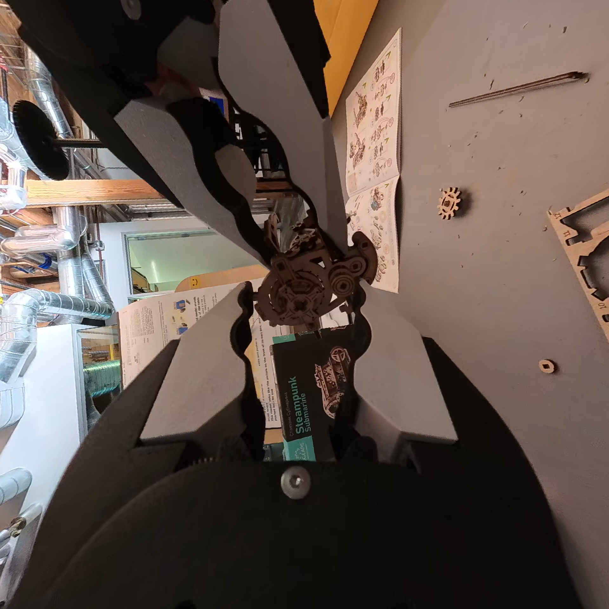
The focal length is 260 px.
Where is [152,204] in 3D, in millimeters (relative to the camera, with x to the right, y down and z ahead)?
(-2559, -1682, 4309)

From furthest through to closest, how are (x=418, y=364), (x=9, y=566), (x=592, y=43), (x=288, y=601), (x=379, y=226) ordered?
(x=9, y=566) > (x=379, y=226) > (x=592, y=43) > (x=418, y=364) > (x=288, y=601)

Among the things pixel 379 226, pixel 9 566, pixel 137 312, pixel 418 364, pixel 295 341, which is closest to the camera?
pixel 418 364

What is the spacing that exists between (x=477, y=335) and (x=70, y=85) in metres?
0.315

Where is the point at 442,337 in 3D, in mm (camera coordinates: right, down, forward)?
(156, 37, 290)

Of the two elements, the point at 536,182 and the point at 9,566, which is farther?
the point at 9,566

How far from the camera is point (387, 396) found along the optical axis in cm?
7.1

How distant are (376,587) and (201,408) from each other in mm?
51

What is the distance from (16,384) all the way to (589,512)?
3.302 m

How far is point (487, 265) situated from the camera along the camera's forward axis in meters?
0.228

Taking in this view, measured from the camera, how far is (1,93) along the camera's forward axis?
2636 mm

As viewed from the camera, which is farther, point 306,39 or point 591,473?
point 591,473

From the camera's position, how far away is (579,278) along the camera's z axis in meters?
0.164

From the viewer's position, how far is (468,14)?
0.710 ft

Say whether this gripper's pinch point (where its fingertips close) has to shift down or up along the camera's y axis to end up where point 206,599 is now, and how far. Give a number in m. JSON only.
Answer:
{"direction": "down", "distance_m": 0.058}

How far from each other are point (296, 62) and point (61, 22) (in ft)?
0.248

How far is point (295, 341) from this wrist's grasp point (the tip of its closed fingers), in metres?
0.278

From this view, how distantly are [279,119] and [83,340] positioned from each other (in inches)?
136.78

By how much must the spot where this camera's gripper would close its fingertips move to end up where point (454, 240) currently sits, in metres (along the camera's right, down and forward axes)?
(0.152, -0.050, 0.105)

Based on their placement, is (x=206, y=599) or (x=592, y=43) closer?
(x=206, y=599)

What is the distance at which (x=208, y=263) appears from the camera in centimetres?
461.4

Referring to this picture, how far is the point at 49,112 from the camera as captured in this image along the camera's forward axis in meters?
3.047

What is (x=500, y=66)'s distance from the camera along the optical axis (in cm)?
19.8

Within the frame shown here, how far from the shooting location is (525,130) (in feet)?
0.615

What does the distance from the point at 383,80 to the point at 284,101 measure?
338 millimetres

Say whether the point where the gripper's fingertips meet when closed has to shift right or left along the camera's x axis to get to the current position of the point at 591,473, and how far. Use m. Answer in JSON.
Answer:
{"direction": "right", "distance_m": 0.198}

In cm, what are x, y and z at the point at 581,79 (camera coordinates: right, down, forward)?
(16.9, -13.7, 15.6)
